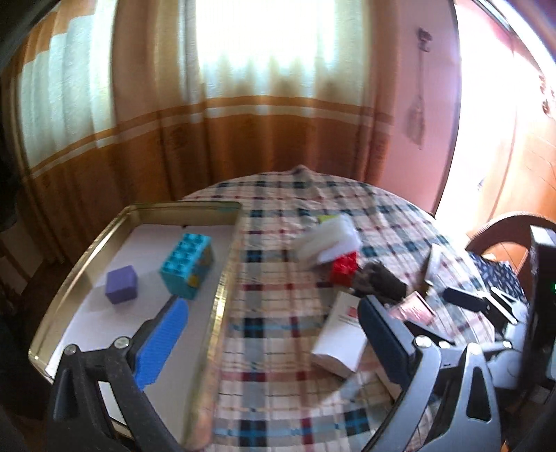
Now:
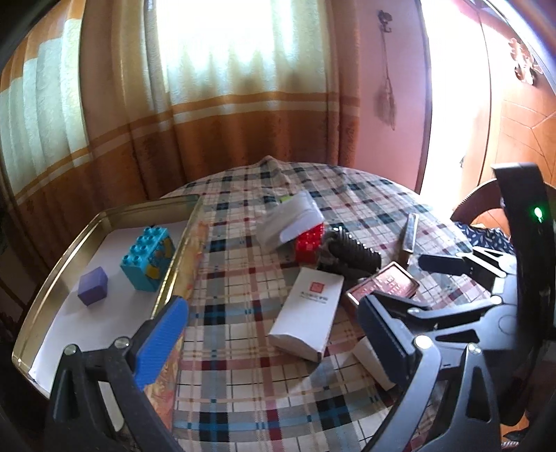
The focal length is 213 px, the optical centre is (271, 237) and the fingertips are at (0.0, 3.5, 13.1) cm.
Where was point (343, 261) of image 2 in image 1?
[377, 289]
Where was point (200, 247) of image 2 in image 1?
[238, 257]
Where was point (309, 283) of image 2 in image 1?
[346, 308]
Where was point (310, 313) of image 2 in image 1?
[347, 336]
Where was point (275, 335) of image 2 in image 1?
[318, 355]
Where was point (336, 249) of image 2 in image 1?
[375, 280]
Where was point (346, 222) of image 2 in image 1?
[376, 246]
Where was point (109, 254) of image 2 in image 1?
[138, 251]
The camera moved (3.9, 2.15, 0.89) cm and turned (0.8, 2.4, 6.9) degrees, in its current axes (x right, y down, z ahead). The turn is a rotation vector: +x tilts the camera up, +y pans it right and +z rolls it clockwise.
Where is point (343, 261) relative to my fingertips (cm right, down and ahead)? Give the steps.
Match in image 1: (377, 289)
Lens distortion: too large to triangulate
Estimated depth ≈ 18.6 cm
Right of the camera ≈ 6.5 cm
Down from the camera ≈ 2.1 cm
From the fingertips = (right, down, depth) - fingertips = (6.5, 2.1, 18.6) - (0.0, 3.5, 13.1) = (6.5, -1.4, 5.5) cm
Between the fingers? no
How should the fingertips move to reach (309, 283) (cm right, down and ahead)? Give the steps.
Match in image 1: (346, 308)
Lens distortion: too large to triangulate
Estimated depth ≈ 17.9 cm
Right of the camera = (x - centre x) * depth / focal length = (309 - 271) * 17.9 / 213 = 3.2 cm
Down from the camera = (y - centre y) * depth / focal length = (283 - 237) * 17.9 / 213 = 3.9 cm
From the fingertips = (right, down, depth) - fingertips = (3.2, 3.9, 17.9) - (0.0, 3.5, 13.1) = (3.2, 0.4, 4.8) cm
Between the fingers? no
